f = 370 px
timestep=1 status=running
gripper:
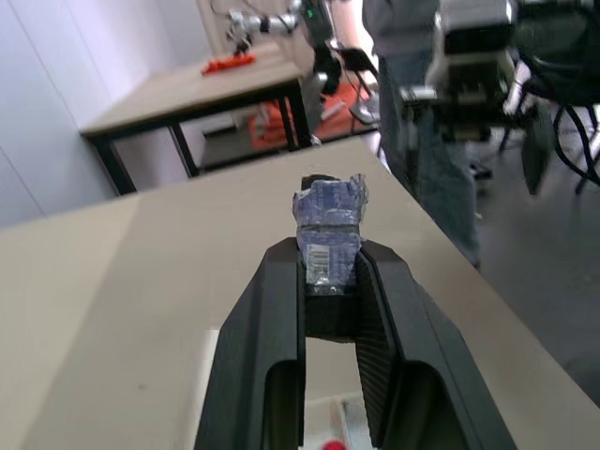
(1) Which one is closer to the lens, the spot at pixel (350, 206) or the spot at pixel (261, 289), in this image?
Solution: Measured from the camera, the closer of the spot at pixel (350, 206) and the spot at pixel (261, 289) is the spot at pixel (261, 289).
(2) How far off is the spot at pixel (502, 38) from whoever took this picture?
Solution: The spot at pixel (502, 38) appears at a camera distance of 9.5 in.
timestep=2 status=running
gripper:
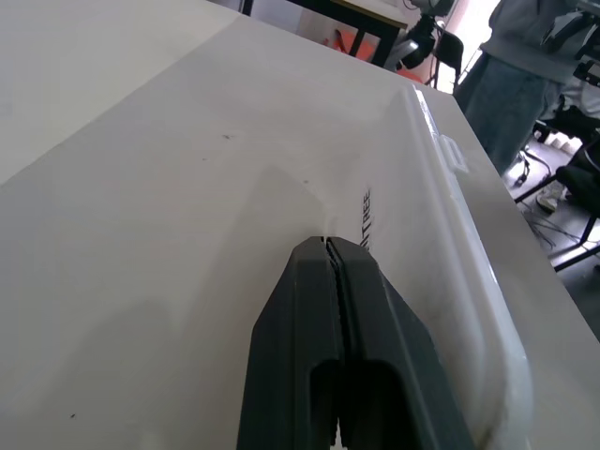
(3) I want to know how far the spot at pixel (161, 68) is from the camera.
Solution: The estimated depth of the spot at pixel (161, 68) from the camera is 12.9 in.
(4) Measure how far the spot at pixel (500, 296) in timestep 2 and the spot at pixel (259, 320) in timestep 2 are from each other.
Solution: The Euclidean distance from the spot at pixel (500, 296) in timestep 2 to the spot at pixel (259, 320) in timestep 2 measures 2.1 in.
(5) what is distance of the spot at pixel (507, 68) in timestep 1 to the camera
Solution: The camera depth at the spot at pixel (507, 68) in timestep 1 is 10.0 in.
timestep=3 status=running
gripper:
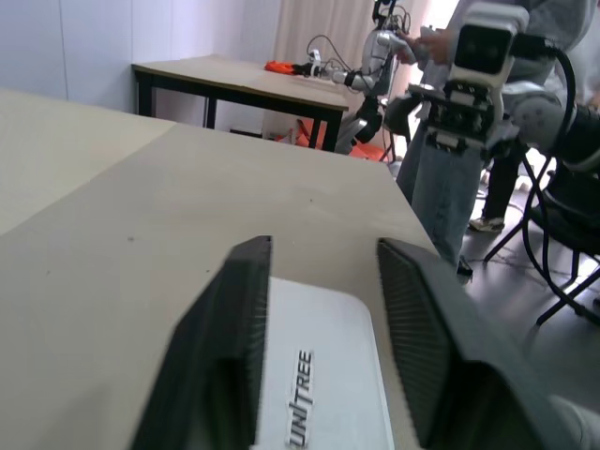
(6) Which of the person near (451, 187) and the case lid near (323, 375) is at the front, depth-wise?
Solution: Of the person near (451, 187) and the case lid near (323, 375), the camera is closer to the case lid.
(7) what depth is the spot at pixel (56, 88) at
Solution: From the lens, the spot at pixel (56, 88) is about 31.8 in away.
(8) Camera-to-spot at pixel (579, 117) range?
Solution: From where the picture was taken, the spot at pixel (579, 117) is about 14.6 in away.
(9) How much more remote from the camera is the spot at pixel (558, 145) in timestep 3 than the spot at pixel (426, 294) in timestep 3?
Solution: The spot at pixel (558, 145) in timestep 3 sits deeper in the scene than the spot at pixel (426, 294) in timestep 3, by 12.2 in.
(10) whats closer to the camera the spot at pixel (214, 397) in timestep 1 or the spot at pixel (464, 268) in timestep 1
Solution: Of the spot at pixel (214, 397) in timestep 1 and the spot at pixel (464, 268) in timestep 1, the lower depth value goes to the spot at pixel (214, 397) in timestep 1.
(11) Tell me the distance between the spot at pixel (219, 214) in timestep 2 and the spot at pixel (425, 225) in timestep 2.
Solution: Going straight from the spot at pixel (219, 214) in timestep 2 to the spot at pixel (425, 225) in timestep 2 covers 4.9 in.
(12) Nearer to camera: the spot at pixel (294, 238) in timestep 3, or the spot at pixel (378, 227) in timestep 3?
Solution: Between the spot at pixel (294, 238) in timestep 3 and the spot at pixel (378, 227) in timestep 3, the one closer to the camera is the spot at pixel (294, 238) in timestep 3.
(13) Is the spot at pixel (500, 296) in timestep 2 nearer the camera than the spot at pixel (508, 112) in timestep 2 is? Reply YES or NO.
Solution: YES.
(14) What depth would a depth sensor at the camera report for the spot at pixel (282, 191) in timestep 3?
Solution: The distance from the camera to the spot at pixel (282, 191) in timestep 3 is 18.5 in.
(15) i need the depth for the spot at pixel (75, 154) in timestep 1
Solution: Along the camera's viewing axis, the spot at pixel (75, 154) in timestep 1 is 39.1 in out.
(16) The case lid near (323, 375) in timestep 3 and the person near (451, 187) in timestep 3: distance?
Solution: Going straight from the case lid near (323, 375) in timestep 3 to the person near (451, 187) in timestep 3 covers 33.9 in.
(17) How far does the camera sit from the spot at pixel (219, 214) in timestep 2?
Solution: The spot at pixel (219, 214) in timestep 2 sits 7.9 in from the camera.
